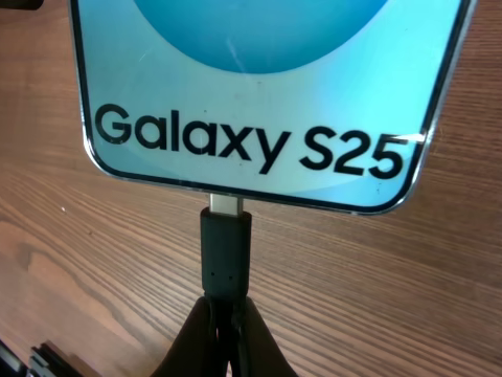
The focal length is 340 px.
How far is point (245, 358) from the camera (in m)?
0.06
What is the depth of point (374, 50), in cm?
5.6
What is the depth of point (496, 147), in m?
0.21
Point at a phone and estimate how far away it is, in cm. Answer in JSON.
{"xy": [265, 100], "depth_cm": 6.3}
